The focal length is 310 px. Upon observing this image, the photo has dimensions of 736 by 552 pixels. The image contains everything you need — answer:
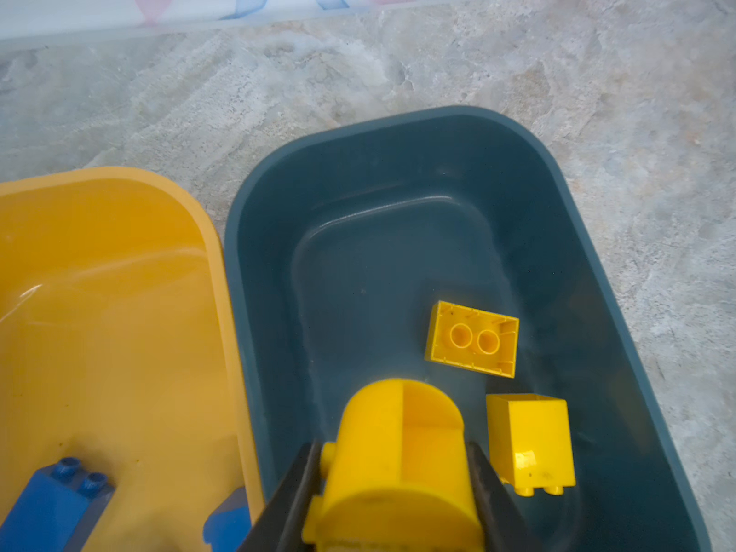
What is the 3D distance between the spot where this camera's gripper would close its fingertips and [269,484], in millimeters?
52

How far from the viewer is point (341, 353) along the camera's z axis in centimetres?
18.9

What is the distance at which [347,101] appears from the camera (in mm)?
235

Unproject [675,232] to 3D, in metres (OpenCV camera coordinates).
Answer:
(0.229, -0.030, 0.215)

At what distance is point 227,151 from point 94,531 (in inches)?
8.53

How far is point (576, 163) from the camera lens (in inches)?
8.93

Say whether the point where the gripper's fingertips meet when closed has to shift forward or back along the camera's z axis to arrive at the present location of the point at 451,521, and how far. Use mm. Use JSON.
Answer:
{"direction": "back", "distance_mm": 30}

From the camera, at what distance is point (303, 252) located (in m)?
0.200

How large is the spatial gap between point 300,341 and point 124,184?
10.8 centimetres

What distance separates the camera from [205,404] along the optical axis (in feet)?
0.597

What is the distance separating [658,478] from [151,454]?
251 millimetres

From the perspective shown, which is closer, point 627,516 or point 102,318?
point 627,516

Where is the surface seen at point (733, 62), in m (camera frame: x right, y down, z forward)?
(0.321, -0.175, 0.254)

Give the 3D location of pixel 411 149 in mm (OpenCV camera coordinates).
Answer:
(24, -64, 169)

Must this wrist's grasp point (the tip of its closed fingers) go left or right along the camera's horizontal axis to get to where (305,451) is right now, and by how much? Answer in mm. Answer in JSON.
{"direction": "left", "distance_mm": 23}

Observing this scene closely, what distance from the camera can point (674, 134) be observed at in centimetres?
23.5

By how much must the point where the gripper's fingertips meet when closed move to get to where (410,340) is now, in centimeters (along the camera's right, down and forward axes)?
(2.1, -1.5, 9.9)

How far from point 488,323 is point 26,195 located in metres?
0.225

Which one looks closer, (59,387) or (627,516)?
(627,516)

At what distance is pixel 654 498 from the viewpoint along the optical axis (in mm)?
128

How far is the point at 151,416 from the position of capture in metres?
0.180

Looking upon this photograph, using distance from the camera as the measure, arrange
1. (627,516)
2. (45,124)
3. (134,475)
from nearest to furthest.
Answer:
(627,516)
(134,475)
(45,124)

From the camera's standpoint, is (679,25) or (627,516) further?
(679,25)

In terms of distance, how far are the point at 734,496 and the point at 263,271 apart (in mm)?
312

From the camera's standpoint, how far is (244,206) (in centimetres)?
14.2

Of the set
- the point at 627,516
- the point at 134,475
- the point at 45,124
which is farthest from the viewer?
the point at 45,124

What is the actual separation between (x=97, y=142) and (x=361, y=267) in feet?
0.641
